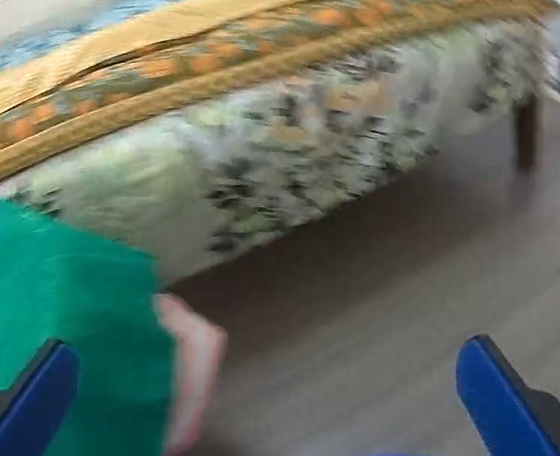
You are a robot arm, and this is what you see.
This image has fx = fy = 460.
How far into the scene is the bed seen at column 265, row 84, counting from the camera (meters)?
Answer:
Approximately 0.689 m.
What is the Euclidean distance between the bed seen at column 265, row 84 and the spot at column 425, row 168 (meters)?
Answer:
They're about 0.689 m apart.
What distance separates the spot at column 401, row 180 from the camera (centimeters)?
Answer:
Close to 120.3 cm.
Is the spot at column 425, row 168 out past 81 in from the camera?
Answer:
No.
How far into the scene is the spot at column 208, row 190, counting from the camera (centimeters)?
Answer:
Around 68.8 cm.
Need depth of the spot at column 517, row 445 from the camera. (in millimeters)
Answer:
Its depth is about 77 mm.
